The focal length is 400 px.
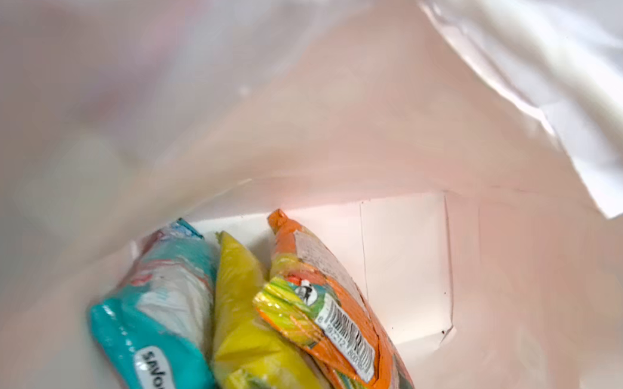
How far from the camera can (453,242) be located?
1.007ft

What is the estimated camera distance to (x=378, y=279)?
31.1 centimetres

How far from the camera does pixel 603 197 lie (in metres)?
0.072

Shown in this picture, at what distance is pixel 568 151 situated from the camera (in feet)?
0.231

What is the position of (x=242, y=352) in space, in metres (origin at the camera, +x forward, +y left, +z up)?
(0.153, 0.024, -0.055)

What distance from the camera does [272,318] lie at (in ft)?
0.515

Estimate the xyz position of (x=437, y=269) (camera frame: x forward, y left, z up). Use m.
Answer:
(0.314, -0.105, -0.059)

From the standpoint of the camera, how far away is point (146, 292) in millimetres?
165

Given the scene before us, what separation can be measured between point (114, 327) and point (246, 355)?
4.4 centimetres

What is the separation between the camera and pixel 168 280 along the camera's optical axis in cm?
17.7

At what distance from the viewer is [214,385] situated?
15.8cm

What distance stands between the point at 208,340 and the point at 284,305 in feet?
0.111

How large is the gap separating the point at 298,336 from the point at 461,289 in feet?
0.629
